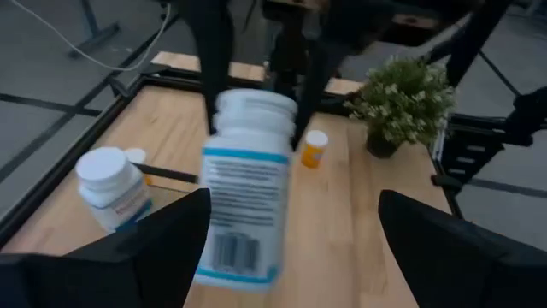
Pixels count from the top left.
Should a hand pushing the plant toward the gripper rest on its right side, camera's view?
yes
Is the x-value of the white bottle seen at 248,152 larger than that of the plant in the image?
no
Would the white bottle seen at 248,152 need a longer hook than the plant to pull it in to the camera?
no
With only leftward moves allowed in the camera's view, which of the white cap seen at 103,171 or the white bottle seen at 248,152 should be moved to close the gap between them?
the white bottle
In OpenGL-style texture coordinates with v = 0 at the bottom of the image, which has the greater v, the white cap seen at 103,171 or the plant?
the plant
